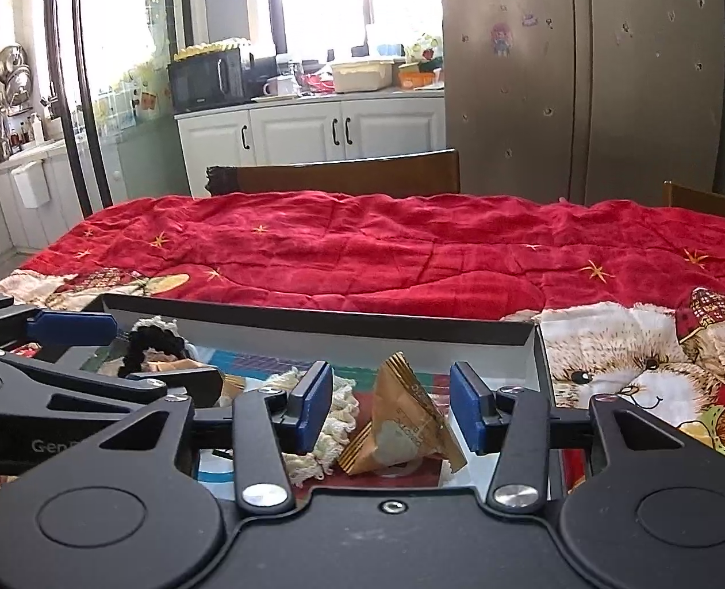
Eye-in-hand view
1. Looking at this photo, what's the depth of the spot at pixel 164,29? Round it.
1.8 metres
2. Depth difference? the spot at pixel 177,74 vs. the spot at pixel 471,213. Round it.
1.3 metres
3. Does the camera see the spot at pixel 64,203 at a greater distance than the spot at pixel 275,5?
yep
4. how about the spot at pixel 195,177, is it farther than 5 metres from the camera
nope
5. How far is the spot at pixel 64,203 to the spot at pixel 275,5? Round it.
1.7 metres
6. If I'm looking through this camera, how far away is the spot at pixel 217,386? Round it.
0.2 metres
